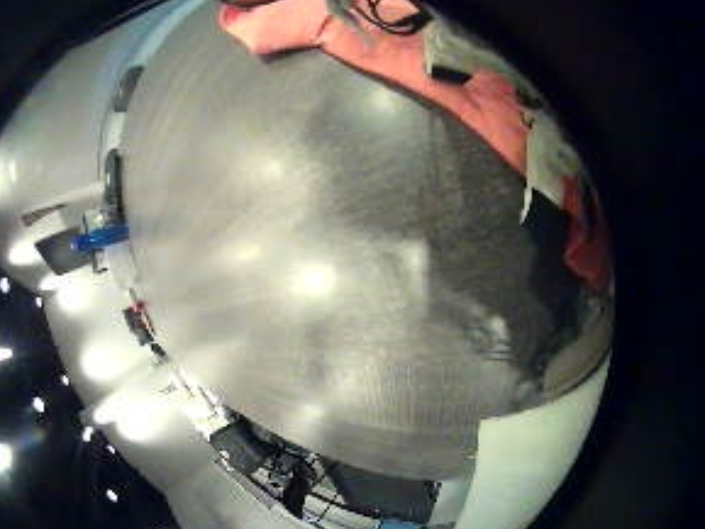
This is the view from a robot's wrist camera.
1. What's the z-distance of the spot at <393, 327> from the camera?
10.4 cm
2. What's the z-distance of the spot at <374, 342> from the camera?
10.9 cm
3. What's the z-distance of the spot at <167, 410> from the camera?
159.5 cm
4. What's the z-distance of the spot at <271, 215> from the camera?
11.6 cm
5. What's the z-distance of the spot at <242, 323> from the camera?
15.4 cm
